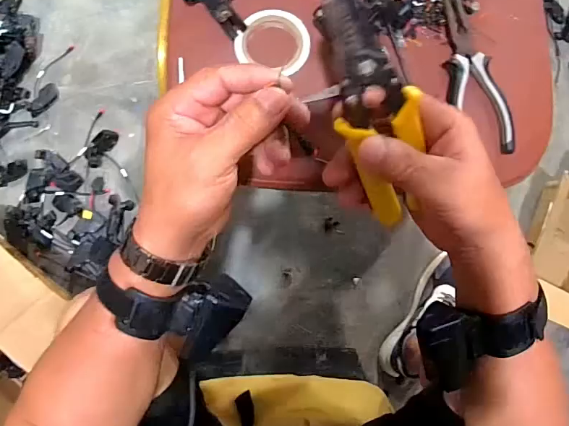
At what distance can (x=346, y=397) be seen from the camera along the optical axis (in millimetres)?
569

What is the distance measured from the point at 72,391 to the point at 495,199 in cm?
31.9

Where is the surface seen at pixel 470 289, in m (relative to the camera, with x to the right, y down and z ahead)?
(0.133, 0.057, 0.297)

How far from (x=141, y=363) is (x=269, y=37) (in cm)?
28.9

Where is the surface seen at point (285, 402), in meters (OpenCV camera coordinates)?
(0.006, 0.255, 0.559)

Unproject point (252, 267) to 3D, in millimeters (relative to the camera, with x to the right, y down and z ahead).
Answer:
(-59, 103, 840)

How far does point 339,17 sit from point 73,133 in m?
0.66

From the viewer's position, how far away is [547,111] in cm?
37.7

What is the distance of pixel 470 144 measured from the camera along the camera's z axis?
0.26 m

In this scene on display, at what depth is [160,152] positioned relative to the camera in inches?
10.00

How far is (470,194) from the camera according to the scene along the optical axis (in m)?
0.25

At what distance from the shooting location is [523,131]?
378mm

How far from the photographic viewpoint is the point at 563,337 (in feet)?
2.85

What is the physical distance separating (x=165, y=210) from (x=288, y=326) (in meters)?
0.63

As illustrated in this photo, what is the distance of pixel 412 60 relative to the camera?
14.47 inches

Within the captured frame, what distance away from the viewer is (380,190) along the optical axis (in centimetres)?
28.2
